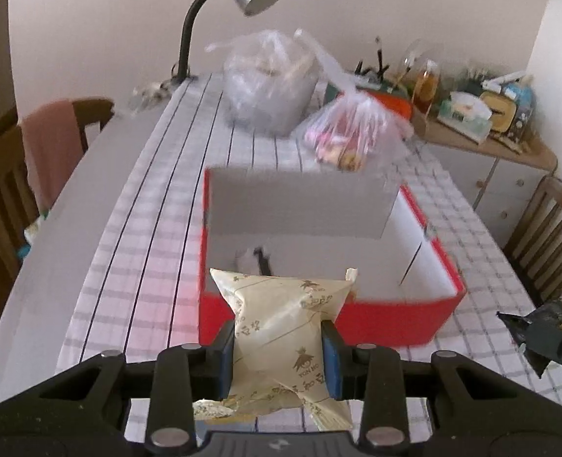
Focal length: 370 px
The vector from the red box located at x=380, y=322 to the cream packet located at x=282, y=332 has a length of 253mm.
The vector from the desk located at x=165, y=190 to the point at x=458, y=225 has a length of 533mm.
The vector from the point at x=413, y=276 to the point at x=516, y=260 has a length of 963mm.
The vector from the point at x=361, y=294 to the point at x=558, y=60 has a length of 1229mm.
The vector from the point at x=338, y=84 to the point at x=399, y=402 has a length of 651mm.
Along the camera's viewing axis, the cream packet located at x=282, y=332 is 126mm out.
